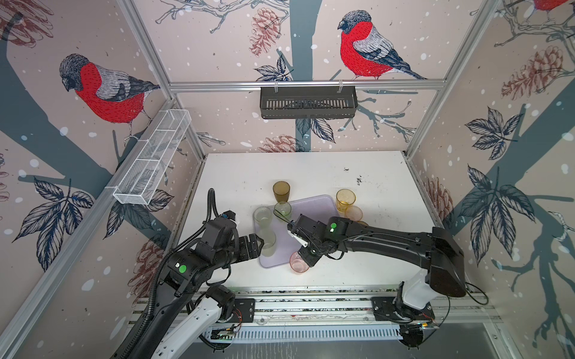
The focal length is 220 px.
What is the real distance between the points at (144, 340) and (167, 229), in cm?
62.9
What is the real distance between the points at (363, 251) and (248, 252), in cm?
30.0
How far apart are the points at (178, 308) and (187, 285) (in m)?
0.050
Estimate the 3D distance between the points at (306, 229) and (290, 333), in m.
0.388
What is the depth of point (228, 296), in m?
0.657
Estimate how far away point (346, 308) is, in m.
0.759
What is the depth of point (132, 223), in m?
0.759
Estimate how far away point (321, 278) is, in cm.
82.2
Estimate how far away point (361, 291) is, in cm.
80.5
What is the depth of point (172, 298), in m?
0.423
